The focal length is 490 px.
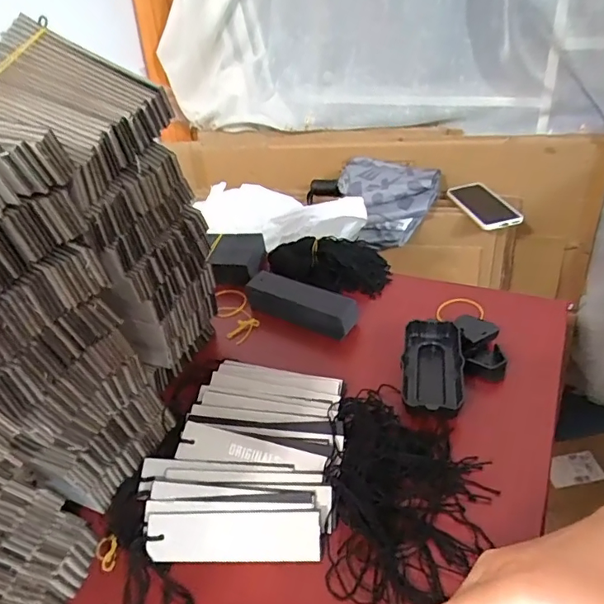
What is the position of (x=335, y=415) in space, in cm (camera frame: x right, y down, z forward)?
(2.8, 9.6, 41.8)

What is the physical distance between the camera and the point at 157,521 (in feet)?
1.20

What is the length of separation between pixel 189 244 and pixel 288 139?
727 millimetres

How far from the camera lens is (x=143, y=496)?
0.39 metres

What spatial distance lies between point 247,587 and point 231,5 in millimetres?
1248

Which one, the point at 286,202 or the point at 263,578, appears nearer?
the point at 263,578

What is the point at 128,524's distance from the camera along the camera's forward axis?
14.80 inches

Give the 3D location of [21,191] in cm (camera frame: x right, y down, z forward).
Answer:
(-15.4, -6.1, 27.0)

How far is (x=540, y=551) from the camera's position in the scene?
0.23m

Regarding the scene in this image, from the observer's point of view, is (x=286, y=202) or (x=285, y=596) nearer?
(x=285, y=596)

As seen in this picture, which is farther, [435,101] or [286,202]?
[435,101]

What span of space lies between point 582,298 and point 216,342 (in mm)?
844

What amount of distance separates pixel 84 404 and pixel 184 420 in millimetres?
107

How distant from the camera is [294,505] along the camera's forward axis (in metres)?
0.36

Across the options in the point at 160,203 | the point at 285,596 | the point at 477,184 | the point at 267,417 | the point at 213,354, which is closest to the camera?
the point at 285,596

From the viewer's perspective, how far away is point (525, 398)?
430mm

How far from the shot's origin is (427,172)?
36.62 inches

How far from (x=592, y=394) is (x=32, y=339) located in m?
1.25

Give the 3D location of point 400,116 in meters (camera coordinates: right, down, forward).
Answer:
(0.213, -0.400, 1.064)

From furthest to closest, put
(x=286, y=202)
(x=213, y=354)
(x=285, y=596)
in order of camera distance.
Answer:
(x=286, y=202), (x=213, y=354), (x=285, y=596)

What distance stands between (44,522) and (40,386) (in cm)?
8.8

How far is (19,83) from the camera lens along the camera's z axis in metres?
0.34

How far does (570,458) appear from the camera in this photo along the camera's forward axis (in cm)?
113.8
